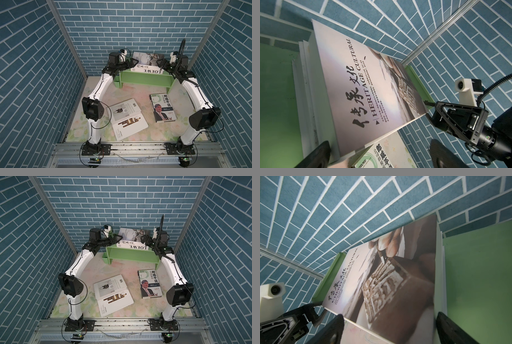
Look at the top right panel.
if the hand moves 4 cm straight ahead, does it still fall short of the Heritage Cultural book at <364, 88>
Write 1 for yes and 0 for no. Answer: 1
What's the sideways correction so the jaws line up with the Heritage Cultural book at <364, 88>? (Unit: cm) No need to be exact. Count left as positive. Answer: 2
